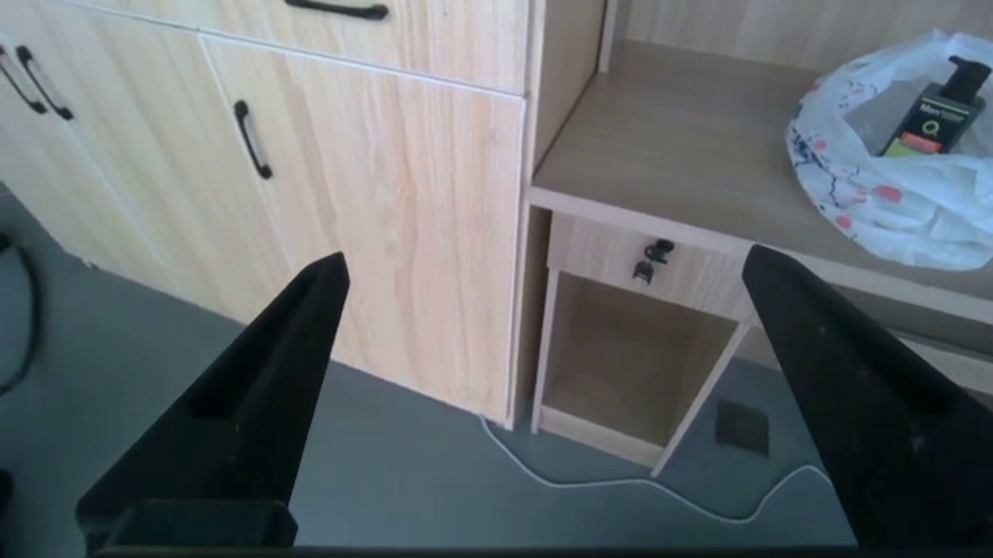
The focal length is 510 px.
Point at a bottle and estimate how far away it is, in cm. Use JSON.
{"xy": [947, 109], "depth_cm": 56.0}
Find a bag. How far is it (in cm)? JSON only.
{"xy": [908, 203], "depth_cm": 49.5}
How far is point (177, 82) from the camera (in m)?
0.67
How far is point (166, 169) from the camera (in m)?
0.82
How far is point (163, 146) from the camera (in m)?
0.78
